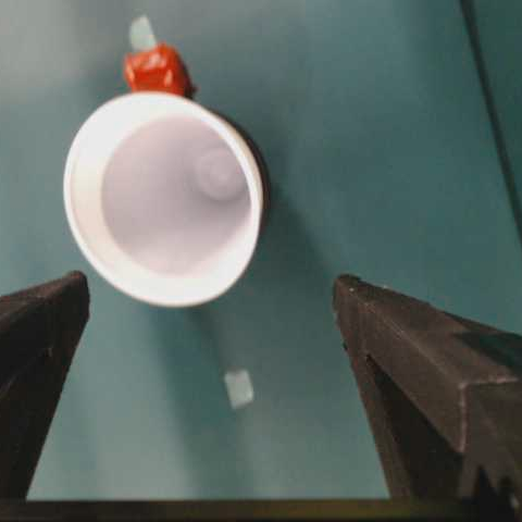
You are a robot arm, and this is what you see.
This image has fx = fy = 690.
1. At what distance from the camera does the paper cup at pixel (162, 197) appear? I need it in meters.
About 0.302 meters from the camera.
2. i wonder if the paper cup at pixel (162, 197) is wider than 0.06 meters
yes
